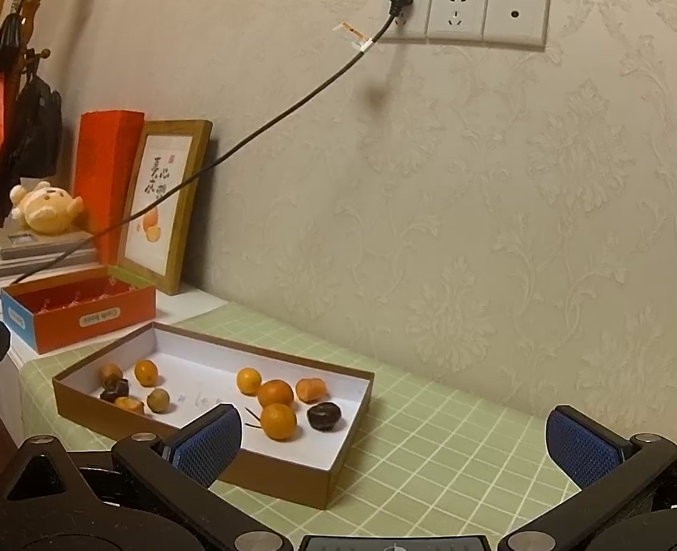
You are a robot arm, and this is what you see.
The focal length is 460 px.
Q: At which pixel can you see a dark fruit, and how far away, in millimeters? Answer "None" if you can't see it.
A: (322, 416), 497 mm
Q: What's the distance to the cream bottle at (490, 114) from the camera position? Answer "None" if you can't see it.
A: None
